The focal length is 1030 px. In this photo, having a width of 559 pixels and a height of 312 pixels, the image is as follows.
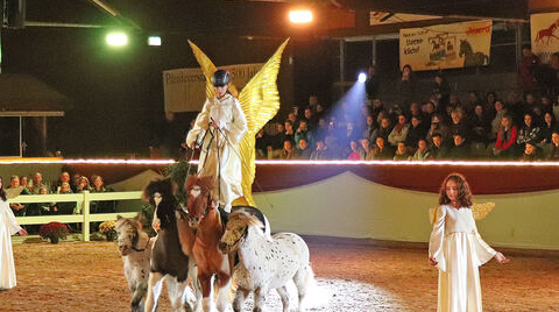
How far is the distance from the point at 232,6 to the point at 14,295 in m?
12.7

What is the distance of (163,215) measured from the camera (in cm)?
1033

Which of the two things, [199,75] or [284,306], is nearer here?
[284,306]

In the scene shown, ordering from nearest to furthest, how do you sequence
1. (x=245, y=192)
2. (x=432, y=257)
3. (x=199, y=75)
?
1. (x=432, y=257)
2. (x=245, y=192)
3. (x=199, y=75)

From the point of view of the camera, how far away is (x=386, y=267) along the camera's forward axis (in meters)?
16.1

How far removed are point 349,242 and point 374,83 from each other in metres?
4.94

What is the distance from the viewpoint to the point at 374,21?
24847 mm

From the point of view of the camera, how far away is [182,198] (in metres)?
12.8

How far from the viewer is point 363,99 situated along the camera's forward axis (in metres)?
23.8

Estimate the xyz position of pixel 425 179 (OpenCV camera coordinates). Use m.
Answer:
(2.59, 0.42, 18.35)

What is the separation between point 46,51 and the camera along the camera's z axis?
29704 mm

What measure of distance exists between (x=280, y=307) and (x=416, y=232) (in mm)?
6597

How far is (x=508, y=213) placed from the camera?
1751 cm

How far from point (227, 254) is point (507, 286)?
204 inches

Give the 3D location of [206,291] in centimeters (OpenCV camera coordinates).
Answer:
(-73, 136, 1034)

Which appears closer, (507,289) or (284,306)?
(284,306)

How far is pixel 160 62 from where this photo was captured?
95.2 ft

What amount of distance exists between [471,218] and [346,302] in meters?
3.53

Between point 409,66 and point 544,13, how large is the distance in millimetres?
3038

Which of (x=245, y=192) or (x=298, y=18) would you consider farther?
(x=298, y=18)

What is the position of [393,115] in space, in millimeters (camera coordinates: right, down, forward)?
(2305, -816, 20989)

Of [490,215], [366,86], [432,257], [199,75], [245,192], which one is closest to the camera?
[432,257]

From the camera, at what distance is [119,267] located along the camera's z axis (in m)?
16.4
